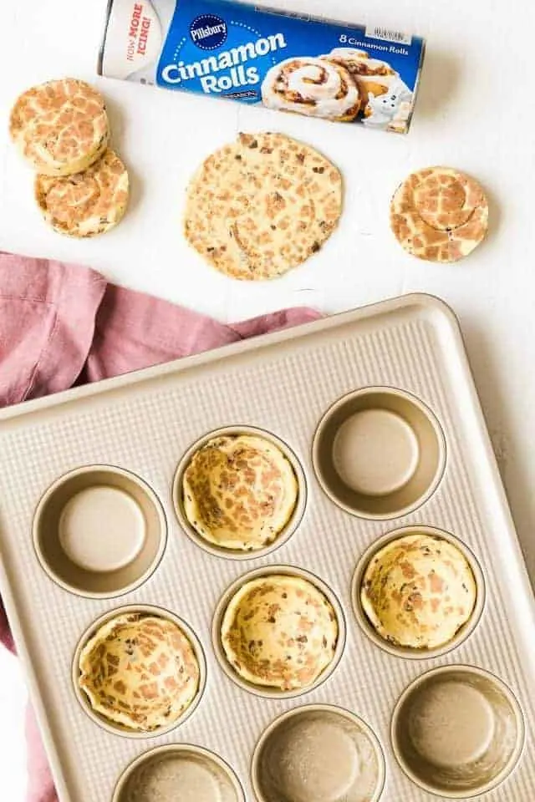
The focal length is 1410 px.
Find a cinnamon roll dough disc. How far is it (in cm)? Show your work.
Pixel: (262, 205)
Edge pixels: (188, 241), (338, 170)
Size in pixels = sqrt((338 - 188)^2 + (241 - 170)^2) = 166 px
True size: about 8.9 cm
Distance from the camera = focal length * true size / size in pixels = 1410 * 8.9 / 166 = 75.6 cm
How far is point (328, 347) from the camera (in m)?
0.72
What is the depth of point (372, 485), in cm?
73.8
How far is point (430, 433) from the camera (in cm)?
72.7
